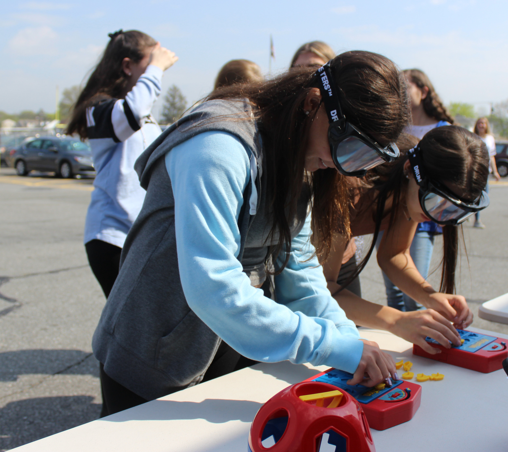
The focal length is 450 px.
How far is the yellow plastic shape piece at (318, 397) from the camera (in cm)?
68.5
